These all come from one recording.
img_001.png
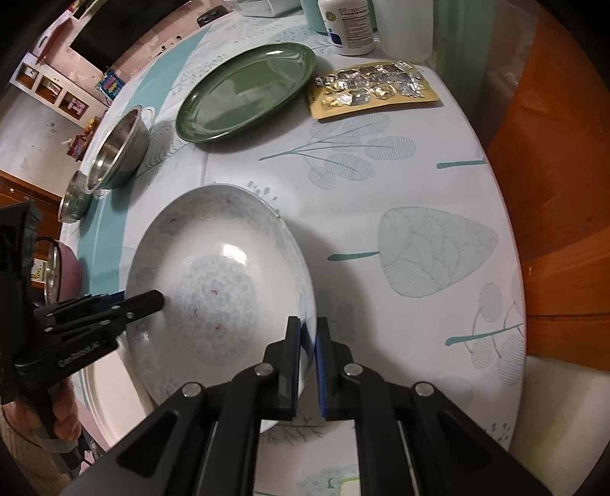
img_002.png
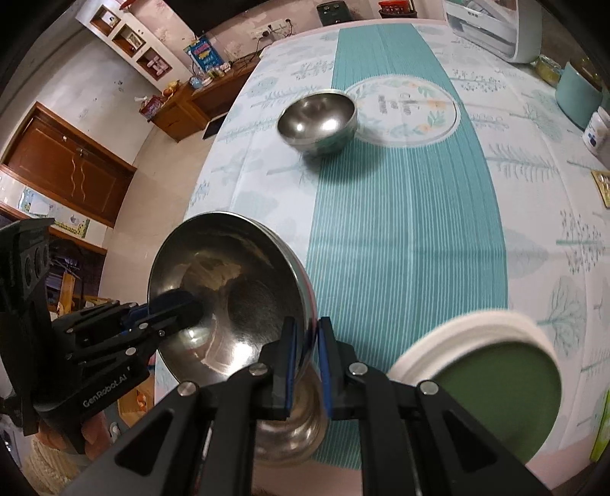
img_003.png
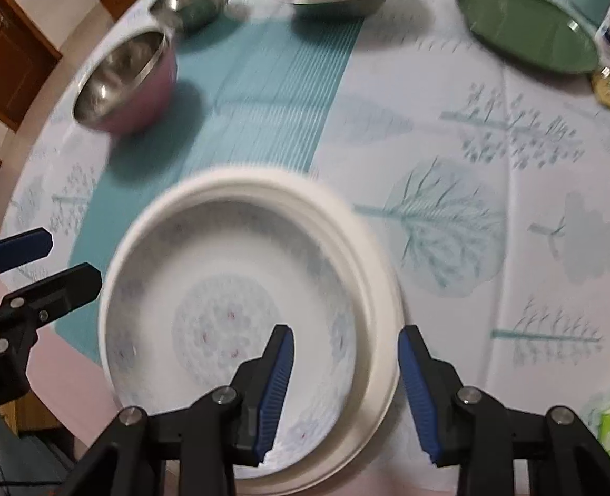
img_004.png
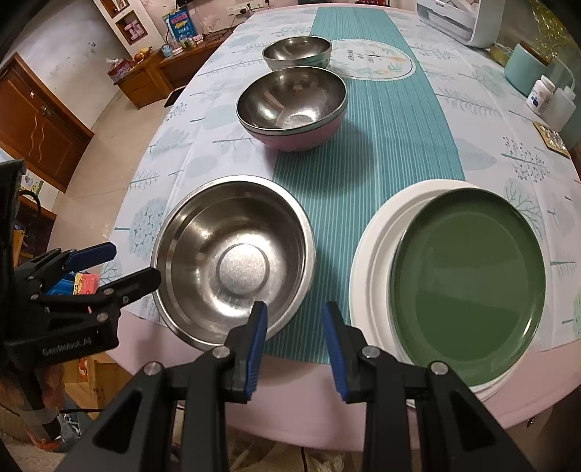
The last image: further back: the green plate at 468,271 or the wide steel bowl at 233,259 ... the wide steel bowl
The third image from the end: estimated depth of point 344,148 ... 29.7 centimeters
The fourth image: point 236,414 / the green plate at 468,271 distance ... 25.7 centimeters
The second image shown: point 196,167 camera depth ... 173.5 centimeters
